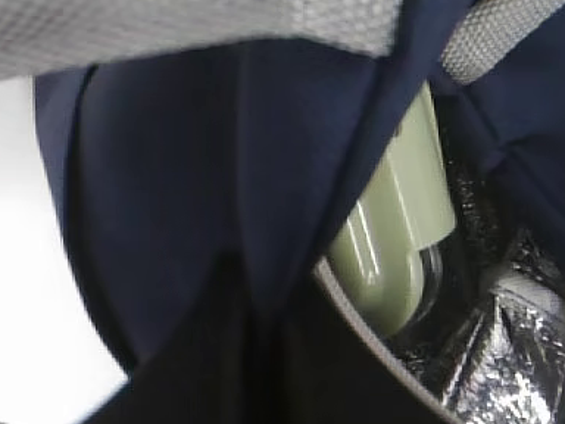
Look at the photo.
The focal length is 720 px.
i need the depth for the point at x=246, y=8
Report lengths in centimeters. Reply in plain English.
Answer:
Measured from the camera, the point at x=246, y=8 is 9.3cm away.
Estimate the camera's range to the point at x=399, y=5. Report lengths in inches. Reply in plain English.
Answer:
The distance from the camera to the point at x=399, y=5 is 3.8in.
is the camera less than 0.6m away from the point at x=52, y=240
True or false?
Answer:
True
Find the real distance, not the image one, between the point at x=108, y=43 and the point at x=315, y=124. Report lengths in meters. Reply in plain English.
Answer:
distance from the point at x=108, y=43 to the point at x=315, y=124 is roughly 0.031m
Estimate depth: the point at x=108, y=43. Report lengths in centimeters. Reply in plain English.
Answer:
The camera sees the point at x=108, y=43 at a depth of 9.4cm.
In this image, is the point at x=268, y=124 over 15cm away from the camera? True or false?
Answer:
False
